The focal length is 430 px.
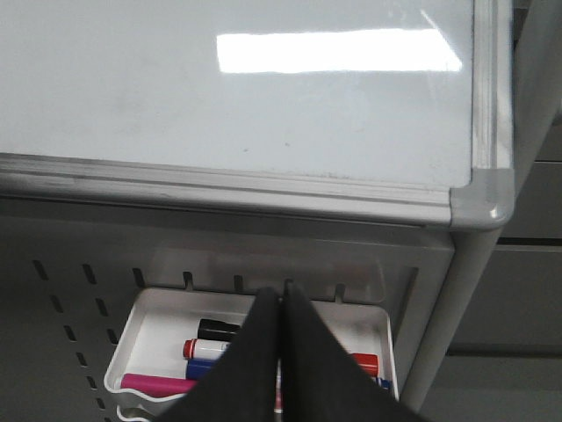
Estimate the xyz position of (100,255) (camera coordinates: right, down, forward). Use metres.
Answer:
(-0.139, 0.040, 0.327)

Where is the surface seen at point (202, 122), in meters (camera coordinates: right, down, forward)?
(-0.044, -0.042, 0.230)

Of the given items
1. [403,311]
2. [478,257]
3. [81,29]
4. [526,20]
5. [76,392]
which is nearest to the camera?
[526,20]

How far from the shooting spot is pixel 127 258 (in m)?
0.33

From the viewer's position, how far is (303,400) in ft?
0.22

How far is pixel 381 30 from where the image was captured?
0.23 m

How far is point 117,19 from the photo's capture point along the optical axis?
0.789 ft

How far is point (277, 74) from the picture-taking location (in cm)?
23.4

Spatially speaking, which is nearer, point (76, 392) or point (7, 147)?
point (7, 147)

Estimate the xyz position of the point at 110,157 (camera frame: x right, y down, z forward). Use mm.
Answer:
(-92, -23, 228)

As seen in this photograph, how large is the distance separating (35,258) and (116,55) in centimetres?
18.8

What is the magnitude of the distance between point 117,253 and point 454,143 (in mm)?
246

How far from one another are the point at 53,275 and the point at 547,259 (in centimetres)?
81.8

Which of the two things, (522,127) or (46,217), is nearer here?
(522,127)

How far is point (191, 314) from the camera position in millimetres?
359

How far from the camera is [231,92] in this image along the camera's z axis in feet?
0.76

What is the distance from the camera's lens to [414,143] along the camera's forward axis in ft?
0.74

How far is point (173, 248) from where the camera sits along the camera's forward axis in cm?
31.1

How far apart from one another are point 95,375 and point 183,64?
0.36 meters

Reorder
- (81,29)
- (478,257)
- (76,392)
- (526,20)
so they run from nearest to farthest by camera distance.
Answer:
(526,20), (81,29), (478,257), (76,392)

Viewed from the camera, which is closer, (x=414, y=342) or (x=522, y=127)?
(x=522, y=127)

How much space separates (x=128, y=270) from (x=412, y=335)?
0.759 ft

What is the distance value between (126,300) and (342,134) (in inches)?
9.76
